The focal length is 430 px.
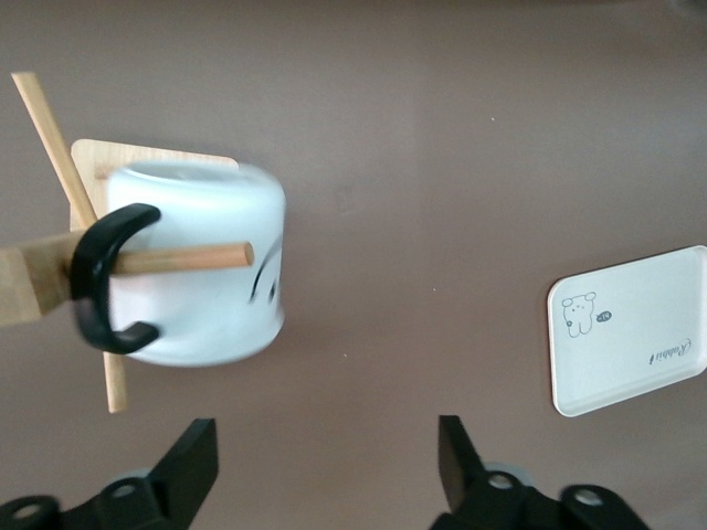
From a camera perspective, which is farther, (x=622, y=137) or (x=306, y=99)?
(x=622, y=137)

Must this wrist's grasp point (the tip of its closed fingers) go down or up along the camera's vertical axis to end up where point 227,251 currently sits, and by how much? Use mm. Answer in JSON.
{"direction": "up", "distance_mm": 69}

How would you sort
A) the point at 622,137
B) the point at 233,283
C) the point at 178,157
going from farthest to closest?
the point at 622,137 > the point at 178,157 > the point at 233,283

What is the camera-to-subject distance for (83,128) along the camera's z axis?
42.8 cm

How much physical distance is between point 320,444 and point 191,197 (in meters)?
0.448

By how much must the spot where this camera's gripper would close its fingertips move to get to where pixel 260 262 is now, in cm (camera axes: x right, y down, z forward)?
(-3.7, -6.6, 4.7)

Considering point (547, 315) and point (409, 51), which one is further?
point (547, 315)

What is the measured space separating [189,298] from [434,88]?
1.419ft

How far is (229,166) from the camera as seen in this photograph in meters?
0.465

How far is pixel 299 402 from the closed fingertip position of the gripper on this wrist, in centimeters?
39.1

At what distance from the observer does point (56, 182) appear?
1.411 feet

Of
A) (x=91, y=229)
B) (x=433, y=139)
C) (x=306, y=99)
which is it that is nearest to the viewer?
(x=91, y=229)

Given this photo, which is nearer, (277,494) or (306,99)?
(306,99)

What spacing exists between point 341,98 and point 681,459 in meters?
0.823

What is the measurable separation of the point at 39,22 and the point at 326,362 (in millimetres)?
459

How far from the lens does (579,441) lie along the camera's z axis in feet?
2.196

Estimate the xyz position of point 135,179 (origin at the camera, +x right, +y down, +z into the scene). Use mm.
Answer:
(-99, -41, 191)

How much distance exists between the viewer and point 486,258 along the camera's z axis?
573 mm

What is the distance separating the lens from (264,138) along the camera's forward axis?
1.559 ft

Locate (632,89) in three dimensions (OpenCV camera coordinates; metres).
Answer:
(0.385, -0.252, 0.593)

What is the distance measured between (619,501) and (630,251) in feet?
2.118

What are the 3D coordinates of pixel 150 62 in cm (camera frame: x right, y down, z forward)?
(-21.1, -21.3, 43.4)

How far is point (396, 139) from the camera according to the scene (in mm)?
515

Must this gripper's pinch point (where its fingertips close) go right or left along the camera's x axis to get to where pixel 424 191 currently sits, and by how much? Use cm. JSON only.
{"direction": "right", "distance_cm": 9.5}

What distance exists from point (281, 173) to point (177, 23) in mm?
181

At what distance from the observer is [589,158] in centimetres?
59.2

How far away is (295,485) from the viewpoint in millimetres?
552
